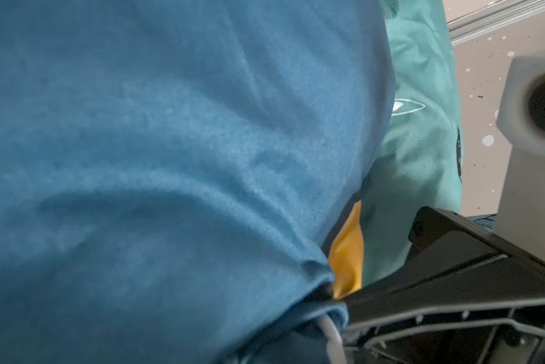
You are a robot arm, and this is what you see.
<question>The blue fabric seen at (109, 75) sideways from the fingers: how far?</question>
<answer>Looks like 1.2 in to the left.</answer>
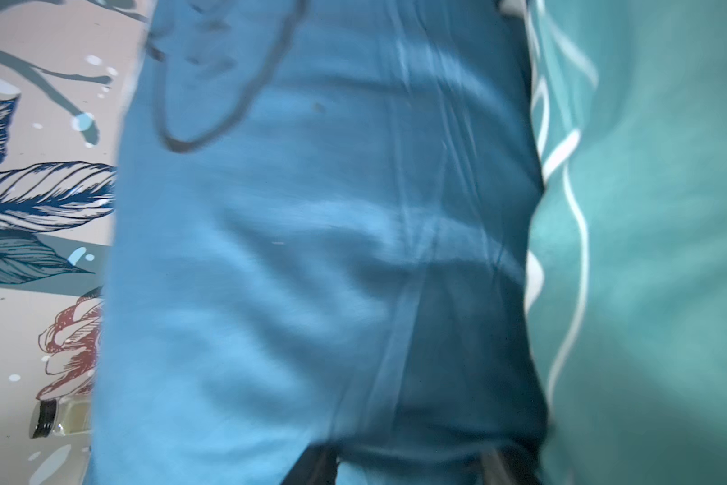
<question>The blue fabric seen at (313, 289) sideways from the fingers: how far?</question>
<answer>Looks like 1.2 in to the left.</answer>
